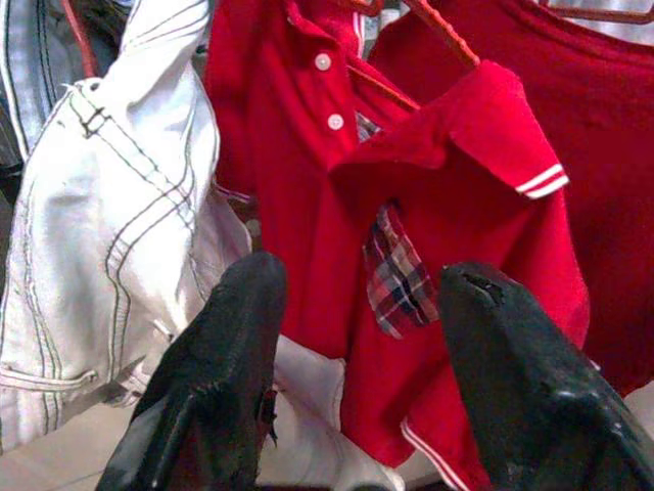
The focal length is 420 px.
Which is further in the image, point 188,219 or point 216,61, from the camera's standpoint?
point 216,61

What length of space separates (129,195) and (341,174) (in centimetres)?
18.5

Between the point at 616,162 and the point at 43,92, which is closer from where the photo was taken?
the point at 43,92

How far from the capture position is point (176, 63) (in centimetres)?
18.2

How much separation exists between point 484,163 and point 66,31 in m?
0.251

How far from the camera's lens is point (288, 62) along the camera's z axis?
319 millimetres

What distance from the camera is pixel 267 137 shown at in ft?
1.288

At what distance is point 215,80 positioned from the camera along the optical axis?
399mm

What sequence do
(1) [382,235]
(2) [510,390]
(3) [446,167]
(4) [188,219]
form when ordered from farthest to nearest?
(1) [382,235], (3) [446,167], (4) [188,219], (2) [510,390]

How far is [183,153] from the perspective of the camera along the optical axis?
0.611 ft

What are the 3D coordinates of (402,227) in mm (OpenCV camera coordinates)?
(55, -15, 324)

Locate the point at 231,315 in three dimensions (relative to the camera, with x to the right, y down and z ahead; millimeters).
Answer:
(-18, 12, 73)

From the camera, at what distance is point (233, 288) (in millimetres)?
81

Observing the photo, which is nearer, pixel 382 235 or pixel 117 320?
pixel 117 320

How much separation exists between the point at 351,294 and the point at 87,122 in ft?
1.013

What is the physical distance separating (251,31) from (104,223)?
23.1 centimetres

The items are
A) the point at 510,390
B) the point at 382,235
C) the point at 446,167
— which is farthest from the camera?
the point at 382,235

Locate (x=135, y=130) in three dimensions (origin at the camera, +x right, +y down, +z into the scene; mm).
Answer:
(-78, -46, 164)

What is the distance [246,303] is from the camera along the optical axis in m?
0.076

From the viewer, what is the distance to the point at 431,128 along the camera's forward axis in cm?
22.3

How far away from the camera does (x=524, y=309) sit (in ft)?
0.237

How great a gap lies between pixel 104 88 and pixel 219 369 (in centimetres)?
14.7

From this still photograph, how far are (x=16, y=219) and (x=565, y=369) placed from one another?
0.211 meters
